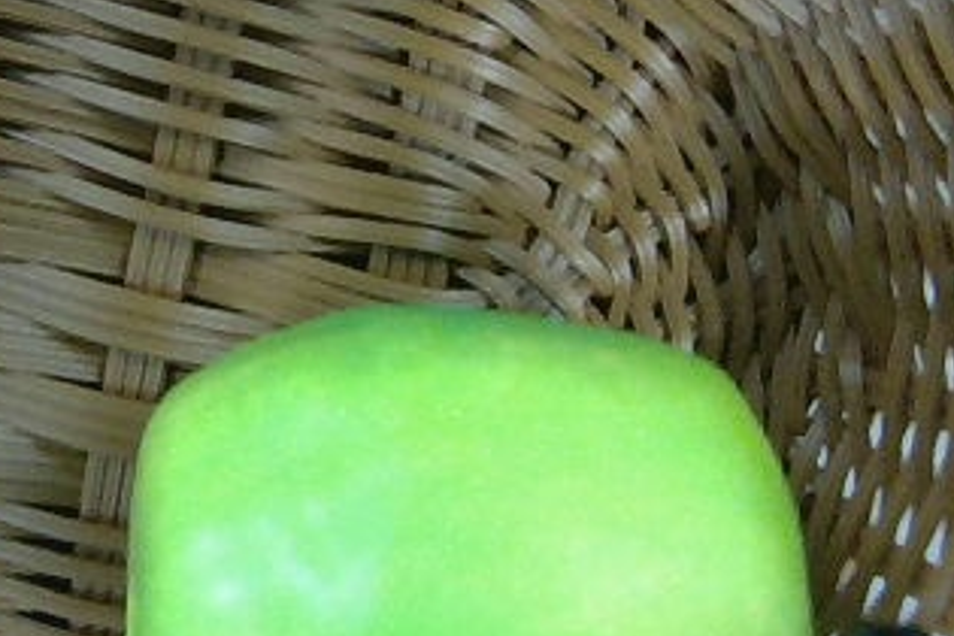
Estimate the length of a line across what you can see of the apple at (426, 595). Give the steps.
True span ≈ 6.8 cm
Edges: (131, 595), (807, 595)
Apparent span = 807 − 131 = 676 px
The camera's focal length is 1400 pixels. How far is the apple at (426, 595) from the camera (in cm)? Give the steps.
Depth = focal length × true span ÷ apparent span = 1400 × 6.8 ÷ 676 = 14.1 cm
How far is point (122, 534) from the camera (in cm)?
19.7
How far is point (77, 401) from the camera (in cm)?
19.2
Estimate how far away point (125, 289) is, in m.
0.19
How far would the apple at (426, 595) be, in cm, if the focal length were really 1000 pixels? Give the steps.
Depth = focal length × true span ÷ apparent span = 1000 × 6.8 ÷ 676 = 10.1 cm
